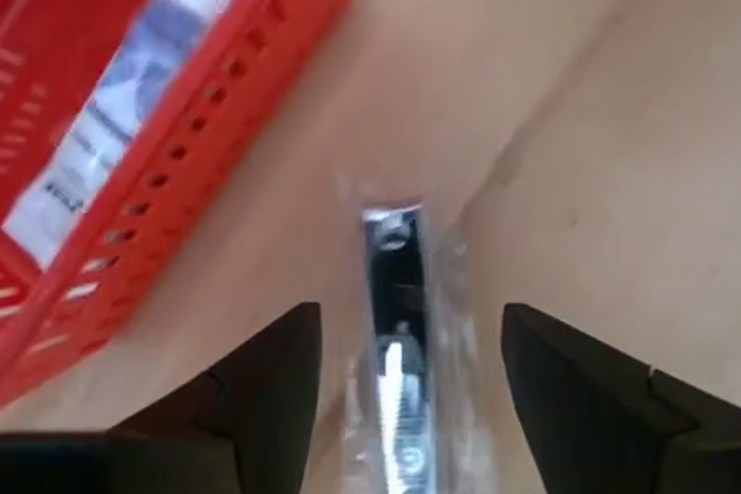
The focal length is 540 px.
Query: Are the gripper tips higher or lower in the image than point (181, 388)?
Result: Higher
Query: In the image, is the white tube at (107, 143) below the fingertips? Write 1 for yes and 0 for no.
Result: 0
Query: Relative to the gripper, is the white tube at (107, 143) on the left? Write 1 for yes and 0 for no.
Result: 1
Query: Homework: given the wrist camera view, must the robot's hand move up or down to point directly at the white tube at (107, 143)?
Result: Up
